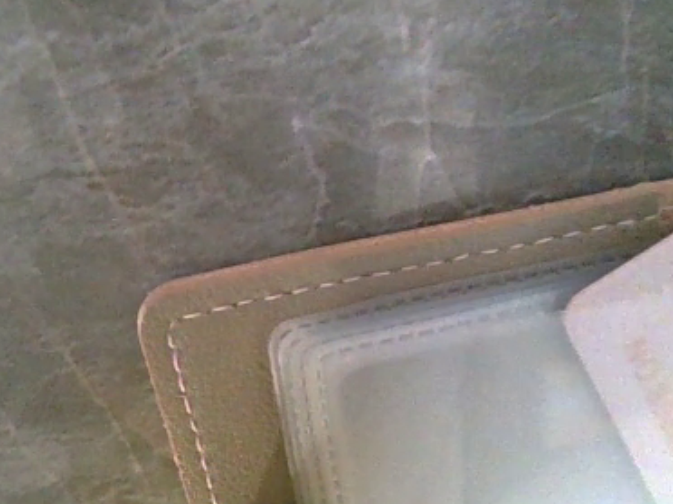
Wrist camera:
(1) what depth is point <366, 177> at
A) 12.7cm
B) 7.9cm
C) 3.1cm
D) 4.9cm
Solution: B) 7.9cm
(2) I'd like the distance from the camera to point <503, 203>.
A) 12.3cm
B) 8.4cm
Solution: B) 8.4cm
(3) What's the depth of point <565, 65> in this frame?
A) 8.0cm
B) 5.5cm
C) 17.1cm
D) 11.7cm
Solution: A) 8.0cm
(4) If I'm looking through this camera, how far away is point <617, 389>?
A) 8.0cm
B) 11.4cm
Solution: A) 8.0cm
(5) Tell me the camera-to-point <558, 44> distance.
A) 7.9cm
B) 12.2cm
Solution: A) 7.9cm
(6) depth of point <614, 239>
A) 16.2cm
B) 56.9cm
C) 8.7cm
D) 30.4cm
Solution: C) 8.7cm
